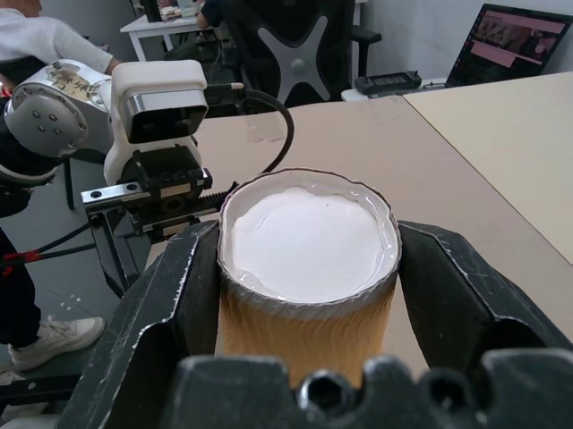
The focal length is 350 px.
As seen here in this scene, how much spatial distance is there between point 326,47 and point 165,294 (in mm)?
1265

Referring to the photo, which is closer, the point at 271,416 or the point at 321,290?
the point at 271,416

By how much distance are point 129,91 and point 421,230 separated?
0.155 m

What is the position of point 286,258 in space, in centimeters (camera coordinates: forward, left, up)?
(9.6, 0.0, -1.3)

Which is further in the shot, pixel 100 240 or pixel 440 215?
pixel 440 215

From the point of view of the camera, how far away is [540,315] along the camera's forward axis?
2.37 inches

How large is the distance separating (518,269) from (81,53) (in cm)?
134.7

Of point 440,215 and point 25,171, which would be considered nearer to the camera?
point 25,171

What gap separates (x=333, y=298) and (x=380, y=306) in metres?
0.017

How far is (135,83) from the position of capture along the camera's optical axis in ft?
0.571

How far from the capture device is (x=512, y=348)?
2.40 inches

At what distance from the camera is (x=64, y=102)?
24.9 centimetres

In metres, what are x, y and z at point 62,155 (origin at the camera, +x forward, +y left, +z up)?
(0.280, 0.178, 0.044)

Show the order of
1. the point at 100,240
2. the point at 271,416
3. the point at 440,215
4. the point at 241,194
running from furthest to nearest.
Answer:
the point at 440,215, the point at 100,240, the point at 241,194, the point at 271,416

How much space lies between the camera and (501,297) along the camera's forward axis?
0.062 m

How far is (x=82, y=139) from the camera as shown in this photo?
26.6cm

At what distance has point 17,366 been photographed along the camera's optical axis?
1.026 meters

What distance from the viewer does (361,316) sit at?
0.087m

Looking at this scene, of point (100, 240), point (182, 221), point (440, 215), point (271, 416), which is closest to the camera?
point (271, 416)

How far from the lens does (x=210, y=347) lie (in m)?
0.083

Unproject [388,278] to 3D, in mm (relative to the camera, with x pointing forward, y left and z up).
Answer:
(89, -26, -17)

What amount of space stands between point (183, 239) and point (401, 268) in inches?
2.50

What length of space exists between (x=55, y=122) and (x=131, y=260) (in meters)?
0.144
